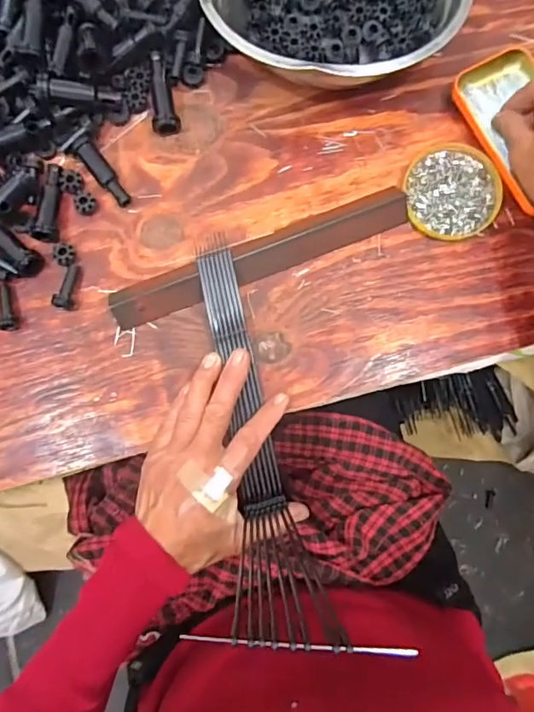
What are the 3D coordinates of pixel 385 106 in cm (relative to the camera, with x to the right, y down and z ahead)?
(10.8, -22.8, 46.1)

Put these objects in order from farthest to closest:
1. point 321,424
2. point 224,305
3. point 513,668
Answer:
point 513,668
point 321,424
point 224,305

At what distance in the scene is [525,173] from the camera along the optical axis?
1.293 feet

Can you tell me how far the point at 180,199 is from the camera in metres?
0.448

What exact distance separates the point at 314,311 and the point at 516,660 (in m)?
1.175

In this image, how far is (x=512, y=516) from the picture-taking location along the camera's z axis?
3.886 feet

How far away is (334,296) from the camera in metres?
0.437

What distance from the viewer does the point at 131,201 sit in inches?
17.54

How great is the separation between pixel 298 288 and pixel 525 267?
7.89 inches

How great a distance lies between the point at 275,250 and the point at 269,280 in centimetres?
2.7

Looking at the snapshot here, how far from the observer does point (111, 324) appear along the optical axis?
1.427 ft

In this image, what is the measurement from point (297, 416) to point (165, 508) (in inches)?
9.06

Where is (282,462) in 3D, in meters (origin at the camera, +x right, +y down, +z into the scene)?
(0.018, 0.124, 0.590)

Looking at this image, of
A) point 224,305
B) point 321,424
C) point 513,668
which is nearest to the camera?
point 224,305

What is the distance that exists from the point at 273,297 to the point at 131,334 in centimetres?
12.5

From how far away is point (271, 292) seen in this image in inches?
17.20

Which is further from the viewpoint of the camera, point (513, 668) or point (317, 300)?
point (513, 668)

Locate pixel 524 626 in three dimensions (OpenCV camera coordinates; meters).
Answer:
(0.587, 0.617, 1.152)

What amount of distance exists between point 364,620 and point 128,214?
1.360ft

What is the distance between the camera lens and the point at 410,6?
0.451m

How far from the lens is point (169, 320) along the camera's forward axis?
0.433m

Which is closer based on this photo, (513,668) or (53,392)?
(53,392)

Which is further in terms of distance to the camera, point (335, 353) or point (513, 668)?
point (513, 668)
